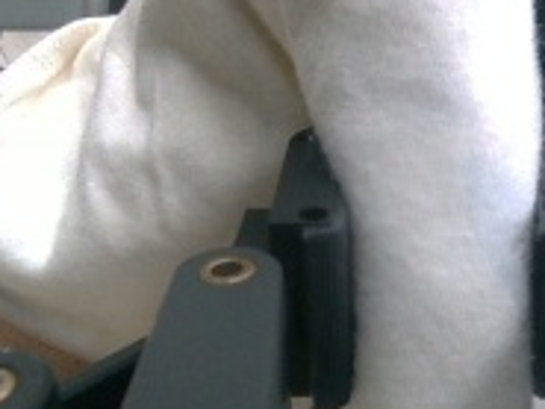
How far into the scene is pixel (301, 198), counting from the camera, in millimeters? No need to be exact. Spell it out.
eighty-nine millimetres
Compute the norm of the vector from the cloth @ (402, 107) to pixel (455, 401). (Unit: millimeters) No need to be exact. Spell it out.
forty-one millimetres
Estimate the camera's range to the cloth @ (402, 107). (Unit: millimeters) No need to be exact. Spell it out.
eighty-five millimetres
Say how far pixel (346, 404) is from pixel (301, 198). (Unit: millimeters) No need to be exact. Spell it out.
thirty millimetres
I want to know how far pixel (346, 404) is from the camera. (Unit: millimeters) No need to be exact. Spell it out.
ninety millimetres
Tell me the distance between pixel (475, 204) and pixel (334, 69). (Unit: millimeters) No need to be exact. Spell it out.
twenty-seven millimetres
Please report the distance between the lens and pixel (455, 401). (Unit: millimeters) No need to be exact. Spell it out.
eighty-four millimetres
